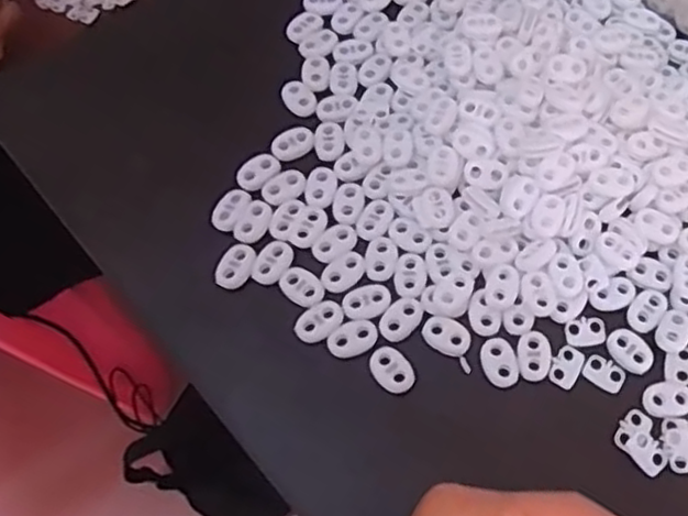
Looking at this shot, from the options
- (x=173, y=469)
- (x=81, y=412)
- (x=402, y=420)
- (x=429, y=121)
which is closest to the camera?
(x=402, y=420)

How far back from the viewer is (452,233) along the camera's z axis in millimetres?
345

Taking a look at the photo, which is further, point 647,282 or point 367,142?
point 367,142

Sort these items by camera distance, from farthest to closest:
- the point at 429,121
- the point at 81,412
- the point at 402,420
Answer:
the point at 81,412
the point at 429,121
the point at 402,420

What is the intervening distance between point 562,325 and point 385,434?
0.094 m

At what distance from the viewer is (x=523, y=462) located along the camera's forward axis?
0.306 metres

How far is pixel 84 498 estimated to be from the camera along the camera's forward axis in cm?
116.5

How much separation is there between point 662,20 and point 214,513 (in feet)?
2.838

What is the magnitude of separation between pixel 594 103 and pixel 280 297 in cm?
18.3

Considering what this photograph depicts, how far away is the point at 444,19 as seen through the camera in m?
0.411

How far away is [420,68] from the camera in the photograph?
39.9 cm

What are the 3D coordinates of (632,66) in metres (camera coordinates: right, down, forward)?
(0.157, -0.105, 0.373)

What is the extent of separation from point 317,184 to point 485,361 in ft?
0.407

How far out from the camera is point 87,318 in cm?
92.9

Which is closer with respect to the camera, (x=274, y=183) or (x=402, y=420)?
(x=402, y=420)

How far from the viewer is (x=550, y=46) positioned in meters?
0.373

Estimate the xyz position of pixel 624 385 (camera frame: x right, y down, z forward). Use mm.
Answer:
(126, 58, 312)

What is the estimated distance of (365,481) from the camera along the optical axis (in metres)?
0.313

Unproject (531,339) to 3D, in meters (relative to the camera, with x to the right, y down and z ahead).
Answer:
(0.086, 0.037, 0.324)

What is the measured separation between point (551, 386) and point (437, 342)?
0.055 meters

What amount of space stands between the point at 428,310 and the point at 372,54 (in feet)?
0.514

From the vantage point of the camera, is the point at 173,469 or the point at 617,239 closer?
the point at 617,239

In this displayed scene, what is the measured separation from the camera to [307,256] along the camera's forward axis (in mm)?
358
